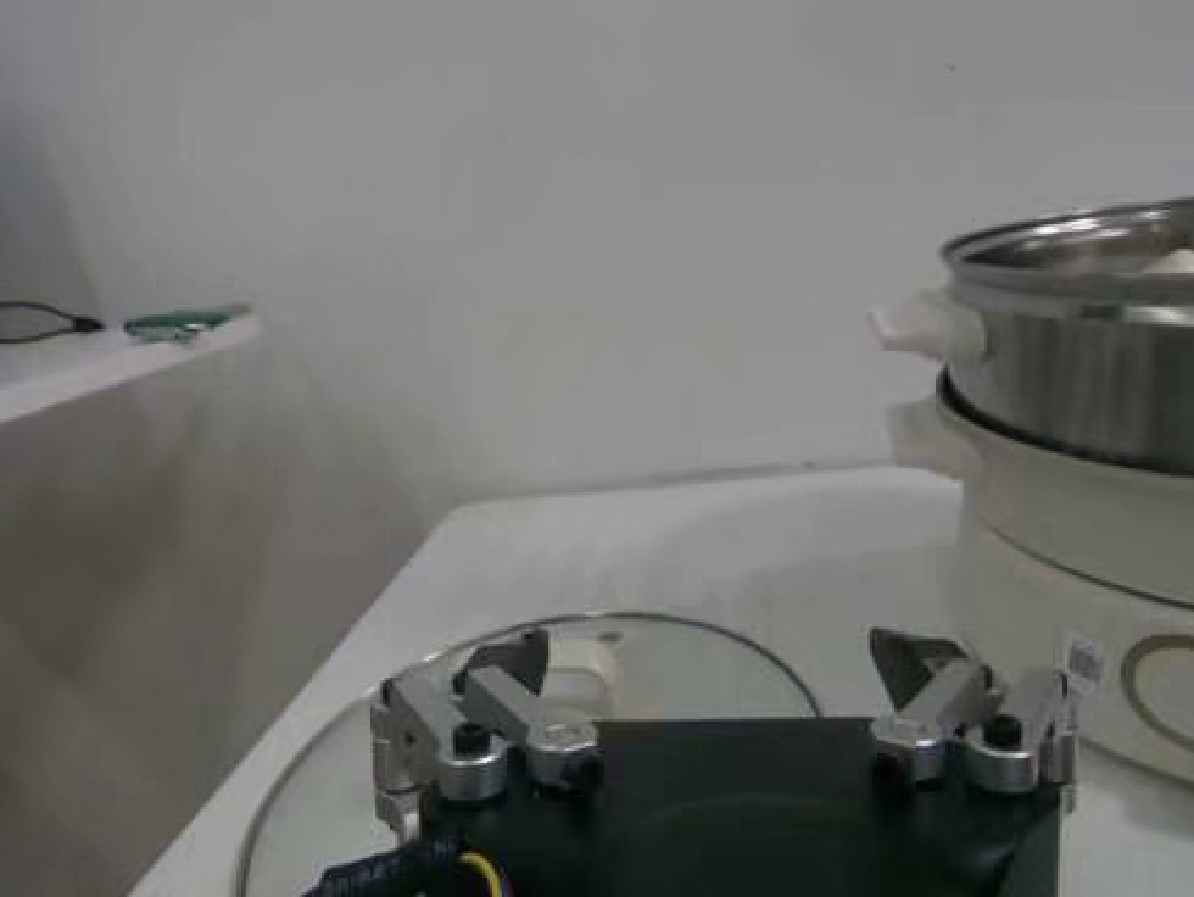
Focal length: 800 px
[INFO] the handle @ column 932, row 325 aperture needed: 5.2 cm
